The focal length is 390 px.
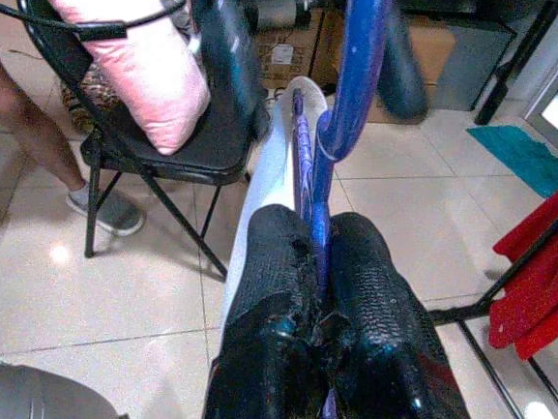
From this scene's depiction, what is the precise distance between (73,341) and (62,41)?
680 mm

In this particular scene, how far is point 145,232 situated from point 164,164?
391 millimetres

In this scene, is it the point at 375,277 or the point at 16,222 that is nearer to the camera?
the point at 375,277

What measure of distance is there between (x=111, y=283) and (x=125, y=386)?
289 millimetres

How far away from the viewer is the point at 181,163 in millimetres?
902

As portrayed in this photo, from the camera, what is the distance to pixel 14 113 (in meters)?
0.902

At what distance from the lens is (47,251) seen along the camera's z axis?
3.700ft

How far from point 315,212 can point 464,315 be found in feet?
3.793

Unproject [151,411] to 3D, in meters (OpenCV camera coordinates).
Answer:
(-0.280, 0.445, 0.870)

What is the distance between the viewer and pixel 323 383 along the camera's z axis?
2.50 inches

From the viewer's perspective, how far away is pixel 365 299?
65 mm

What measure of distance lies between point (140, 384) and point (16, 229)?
0.627 m

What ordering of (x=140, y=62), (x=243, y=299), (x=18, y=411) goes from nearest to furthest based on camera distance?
(x=243, y=299), (x=18, y=411), (x=140, y=62)

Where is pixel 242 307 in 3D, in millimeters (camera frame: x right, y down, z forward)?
(-6, 16, 65)

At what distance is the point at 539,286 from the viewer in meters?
0.853

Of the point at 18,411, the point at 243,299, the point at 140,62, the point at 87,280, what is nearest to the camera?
the point at 243,299

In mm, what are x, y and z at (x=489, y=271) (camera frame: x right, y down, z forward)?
(662, 194, 1198)

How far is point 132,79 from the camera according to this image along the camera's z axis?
0.806 m

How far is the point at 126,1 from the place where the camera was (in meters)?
0.753

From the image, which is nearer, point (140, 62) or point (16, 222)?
point (140, 62)

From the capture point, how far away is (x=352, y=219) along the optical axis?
0.285 feet

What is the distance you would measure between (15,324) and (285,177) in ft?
3.601

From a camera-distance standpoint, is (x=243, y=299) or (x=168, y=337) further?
(x=168, y=337)
